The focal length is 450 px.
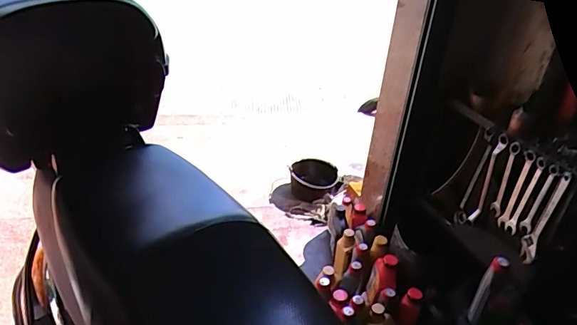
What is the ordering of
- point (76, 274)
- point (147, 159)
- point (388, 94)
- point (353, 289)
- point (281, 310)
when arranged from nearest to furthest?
1. point (281, 310)
2. point (76, 274)
3. point (147, 159)
4. point (353, 289)
5. point (388, 94)

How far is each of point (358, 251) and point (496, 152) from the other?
620 millimetres

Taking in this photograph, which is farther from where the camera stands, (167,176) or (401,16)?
(401,16)

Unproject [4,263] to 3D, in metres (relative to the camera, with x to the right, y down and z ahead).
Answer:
(-1.161, 0.412, 1.861)

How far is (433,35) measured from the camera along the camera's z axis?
148.2 centimetres

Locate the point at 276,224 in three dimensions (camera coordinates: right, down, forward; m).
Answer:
(-0.060, 0.294, 2.172)

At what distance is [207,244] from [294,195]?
159.0 cm

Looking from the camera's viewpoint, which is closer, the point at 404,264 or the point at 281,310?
the point at 281,310

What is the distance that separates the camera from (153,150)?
0.93m

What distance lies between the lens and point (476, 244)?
1.50 meters

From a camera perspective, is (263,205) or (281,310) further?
(263,205)

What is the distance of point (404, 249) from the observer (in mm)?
1613

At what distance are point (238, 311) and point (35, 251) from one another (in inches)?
21.27

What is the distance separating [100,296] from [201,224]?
0.20 metres

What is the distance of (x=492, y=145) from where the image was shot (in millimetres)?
1377

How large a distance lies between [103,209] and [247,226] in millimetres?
265

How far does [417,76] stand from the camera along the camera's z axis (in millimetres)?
1540

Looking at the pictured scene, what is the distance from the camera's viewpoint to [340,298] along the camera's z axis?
1.53 m

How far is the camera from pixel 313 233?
208.7 cm

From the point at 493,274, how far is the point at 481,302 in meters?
0.10

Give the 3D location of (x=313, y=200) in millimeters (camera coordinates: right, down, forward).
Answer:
(126, 195, 2329)

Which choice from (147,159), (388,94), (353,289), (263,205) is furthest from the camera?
(263,205)

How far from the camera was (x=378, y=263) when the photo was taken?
1623 mm
